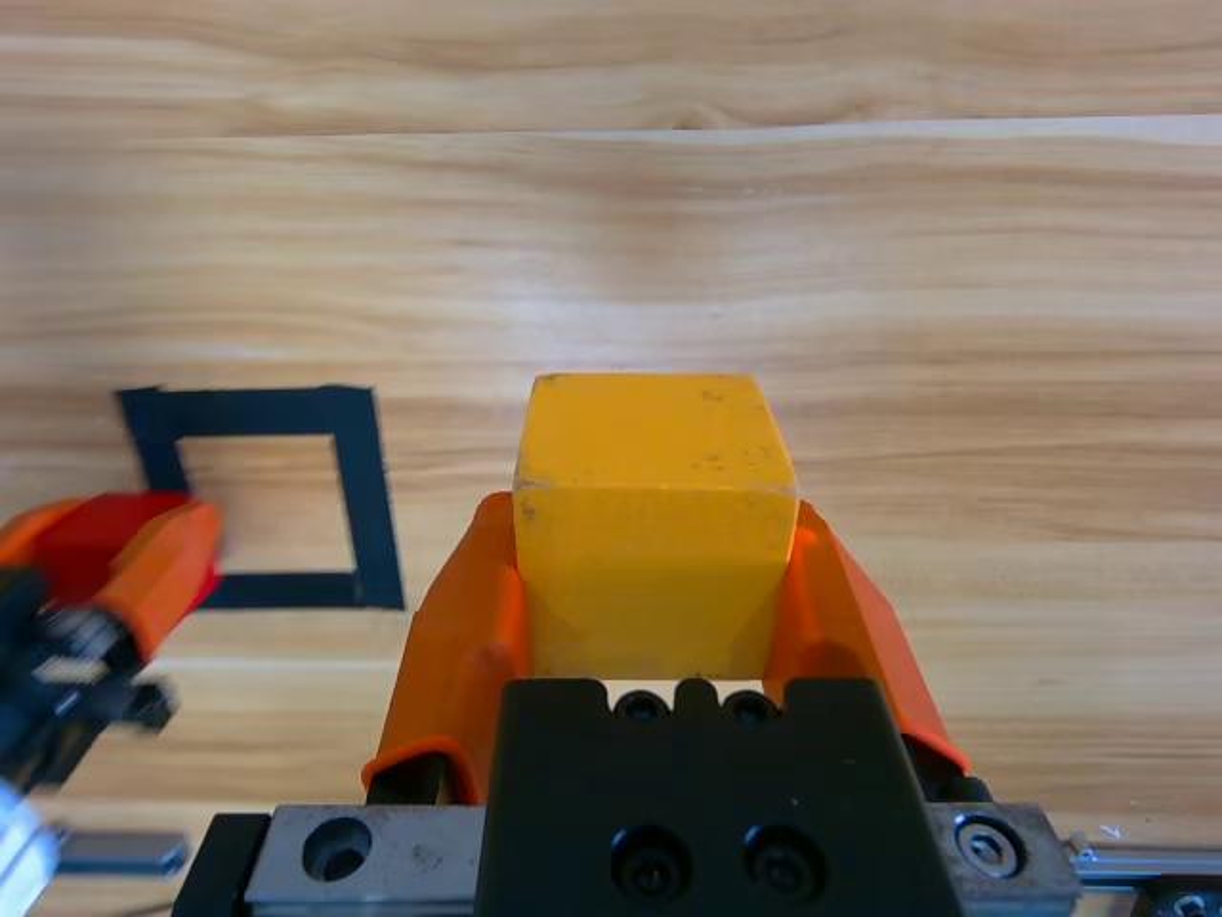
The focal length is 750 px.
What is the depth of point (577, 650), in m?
0.13
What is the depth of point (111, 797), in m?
0.38
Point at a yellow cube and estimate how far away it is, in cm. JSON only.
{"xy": [655, 488], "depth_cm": 11.2}
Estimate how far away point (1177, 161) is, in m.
0.24
